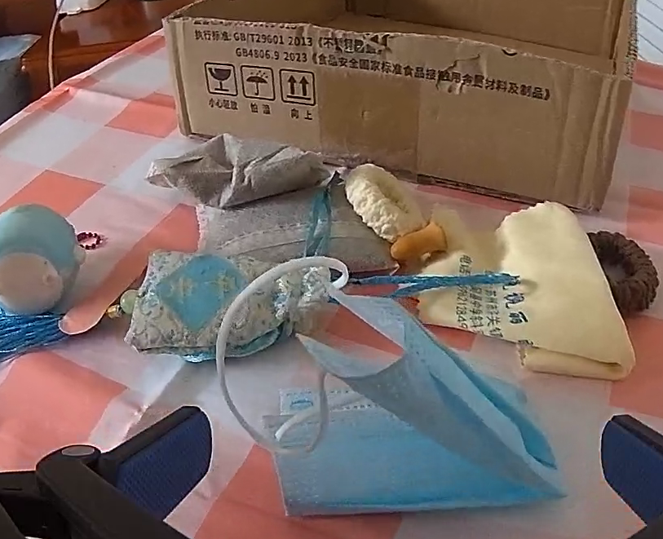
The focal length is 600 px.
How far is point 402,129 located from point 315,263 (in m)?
0.105

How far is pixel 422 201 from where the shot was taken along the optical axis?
1.008 feet

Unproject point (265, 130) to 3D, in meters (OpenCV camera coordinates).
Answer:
(-0.038, -0.079, 0.339)

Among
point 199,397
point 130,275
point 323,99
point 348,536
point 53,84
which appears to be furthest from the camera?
point 53,84

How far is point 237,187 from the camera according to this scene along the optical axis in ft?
0.892

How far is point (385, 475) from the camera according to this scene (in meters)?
0.181

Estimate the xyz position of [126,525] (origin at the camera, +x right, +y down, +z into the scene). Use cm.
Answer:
(-2.7, 3.2, 7.0)

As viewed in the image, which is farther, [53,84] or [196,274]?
[53,84]

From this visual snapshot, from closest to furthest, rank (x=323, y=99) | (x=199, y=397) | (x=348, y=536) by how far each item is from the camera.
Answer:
1. (x=348, y=536)
2. (x=199, y=397)
3. (x=323, y=99)

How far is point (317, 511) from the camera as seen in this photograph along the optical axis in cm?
17.4

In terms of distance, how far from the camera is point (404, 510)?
0.173 meters

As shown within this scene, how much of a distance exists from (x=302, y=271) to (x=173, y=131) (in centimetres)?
19.6

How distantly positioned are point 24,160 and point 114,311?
192mm

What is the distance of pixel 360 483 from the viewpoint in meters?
0.179

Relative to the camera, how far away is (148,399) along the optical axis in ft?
0.696

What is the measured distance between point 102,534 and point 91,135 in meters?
0.364

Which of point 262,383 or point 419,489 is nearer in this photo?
point 419,489

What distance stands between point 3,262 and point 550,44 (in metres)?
0.439

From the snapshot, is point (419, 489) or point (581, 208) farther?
point (581, 208)

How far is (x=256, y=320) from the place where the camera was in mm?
222

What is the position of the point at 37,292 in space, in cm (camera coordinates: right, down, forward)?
(-12.3, 0.9, 23.4)

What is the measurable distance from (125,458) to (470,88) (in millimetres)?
232

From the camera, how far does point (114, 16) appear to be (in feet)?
2.588
